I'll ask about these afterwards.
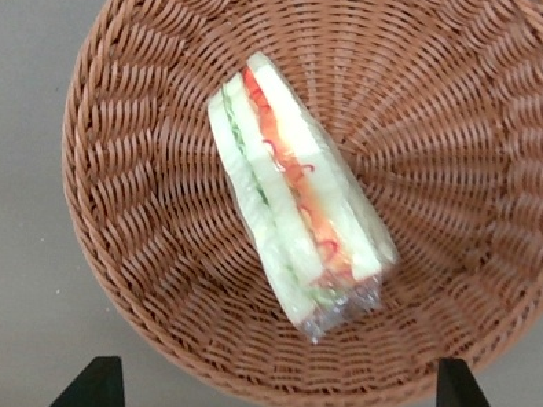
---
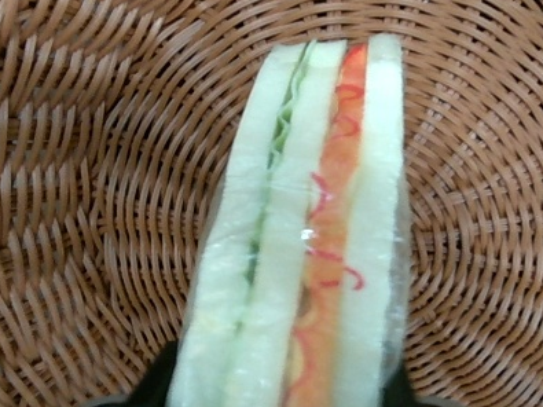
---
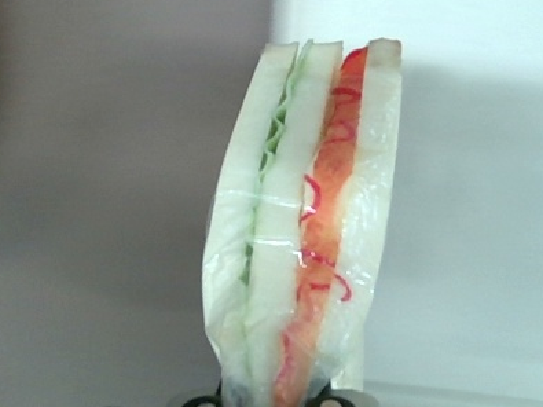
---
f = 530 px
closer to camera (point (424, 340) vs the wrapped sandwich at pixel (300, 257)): wrapped sandwich at pixel (300, 257)
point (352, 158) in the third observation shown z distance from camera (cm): 13.6
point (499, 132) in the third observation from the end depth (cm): 31.0
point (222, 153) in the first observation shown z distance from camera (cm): 29.0
